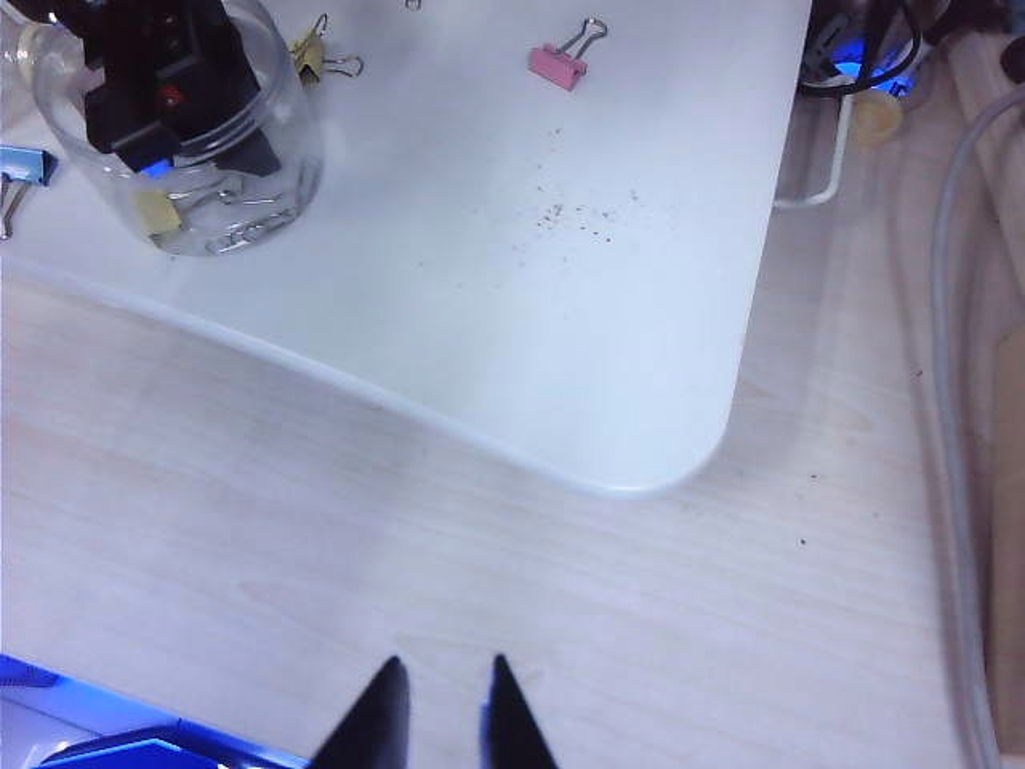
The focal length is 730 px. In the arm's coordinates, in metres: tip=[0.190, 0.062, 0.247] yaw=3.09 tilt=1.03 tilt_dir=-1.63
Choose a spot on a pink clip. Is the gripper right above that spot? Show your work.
Pink clip: pixel (561, 61)
Where the gripper would land: (492, 730)
Gap right in the image: about 0.022 m
Gap up in the image: about 0.304 m
Image right, in the arm's axes = (cos(yaw), sin(yaw)) = (cos(3.09), sin(3.09)) = (-0.999, 0.052)
Image up, in the arm's axes = (-sin(yaw), cos(yaw)) = (-0.052, -0.999)
Move = gap right * image right + gap up * image up = 0.022 * (-0.999, 0.052) + 0.304 * (-0.052, -0.999) = (-0.038, -0.303) m
Target = tip + move = (0.190, 0.062) + (-0.038, -0.303) = (0.152, -0.241) m
Length of the move = sqrt((-0.038)^2 + (-0.303)^2) = 0.305 m
Lined up (within 0.02 m)? 0.305 >= 0.02, so no
